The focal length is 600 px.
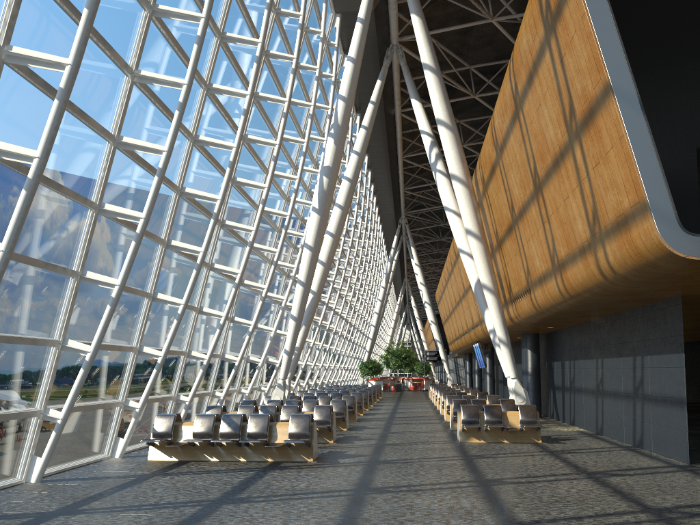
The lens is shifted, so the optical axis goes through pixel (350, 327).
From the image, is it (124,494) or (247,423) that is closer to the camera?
(124,494)

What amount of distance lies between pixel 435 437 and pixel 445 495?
735 cm

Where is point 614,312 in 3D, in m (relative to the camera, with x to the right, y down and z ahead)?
(6.24, -0.36, 14.20)

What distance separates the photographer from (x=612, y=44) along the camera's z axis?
7768 millimetres

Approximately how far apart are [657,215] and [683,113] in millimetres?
7564

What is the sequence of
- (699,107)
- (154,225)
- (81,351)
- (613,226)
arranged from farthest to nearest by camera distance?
(699,107) → (154,225) → (81,351) → (613,226)

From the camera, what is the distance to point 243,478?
31.7 feet

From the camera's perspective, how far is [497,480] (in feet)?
30.4

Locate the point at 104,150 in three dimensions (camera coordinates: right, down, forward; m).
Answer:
(-3.88, -2.81, 9.52)

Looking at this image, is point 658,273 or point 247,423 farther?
point 247,423

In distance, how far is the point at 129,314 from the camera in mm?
11619

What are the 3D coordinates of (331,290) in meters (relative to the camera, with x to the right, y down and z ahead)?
(-0.88, -1.74, 28.28)

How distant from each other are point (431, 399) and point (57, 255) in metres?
28.2

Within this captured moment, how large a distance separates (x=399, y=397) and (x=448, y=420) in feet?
61.7

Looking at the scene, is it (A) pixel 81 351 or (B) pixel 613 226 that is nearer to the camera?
(B) pixel 613 226

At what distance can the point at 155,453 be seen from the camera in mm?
11756

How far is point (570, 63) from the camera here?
345 inches

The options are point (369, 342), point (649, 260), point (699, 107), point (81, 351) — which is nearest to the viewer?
point (649, 260)

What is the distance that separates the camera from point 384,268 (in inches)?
2395

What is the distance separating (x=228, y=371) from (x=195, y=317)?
4244 mm

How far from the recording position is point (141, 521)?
6.85 meters

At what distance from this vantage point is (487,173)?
16362 mm

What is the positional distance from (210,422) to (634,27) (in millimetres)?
11202
